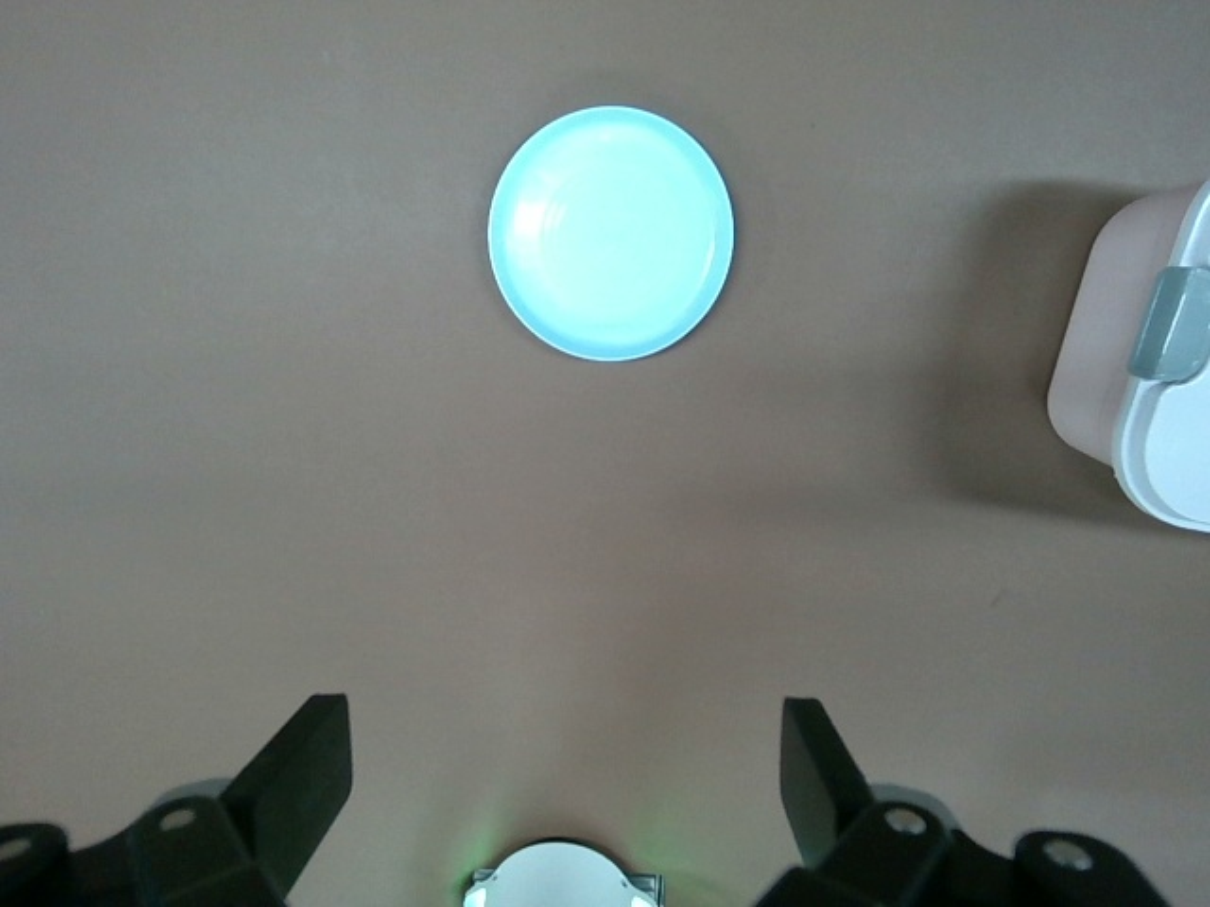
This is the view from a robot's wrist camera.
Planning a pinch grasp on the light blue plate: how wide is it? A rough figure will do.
Roughly 0.18m
